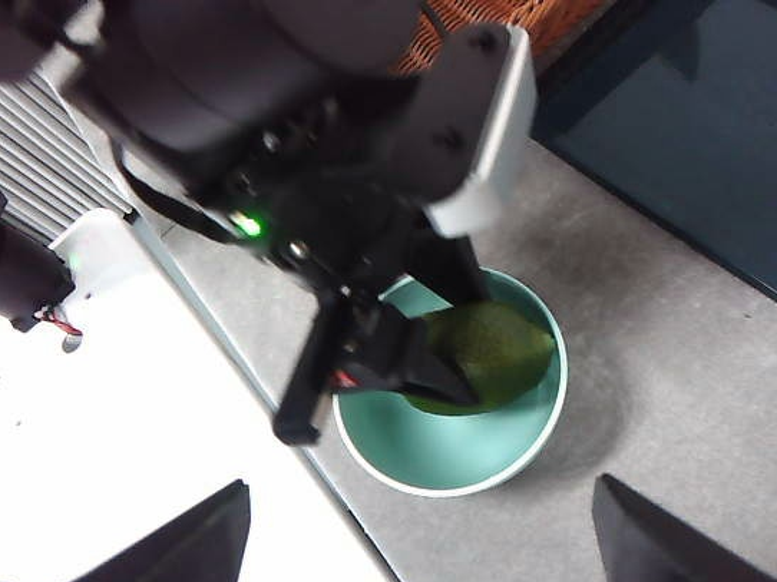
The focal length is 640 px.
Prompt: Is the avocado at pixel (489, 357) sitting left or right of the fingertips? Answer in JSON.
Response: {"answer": "right"}

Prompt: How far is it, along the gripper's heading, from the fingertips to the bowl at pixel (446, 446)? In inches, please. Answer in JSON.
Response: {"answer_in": 8.1}

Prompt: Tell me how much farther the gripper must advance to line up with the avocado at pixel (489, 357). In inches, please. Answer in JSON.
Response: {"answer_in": 6.5}

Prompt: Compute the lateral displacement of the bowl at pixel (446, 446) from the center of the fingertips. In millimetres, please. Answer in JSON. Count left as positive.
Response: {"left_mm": -13}

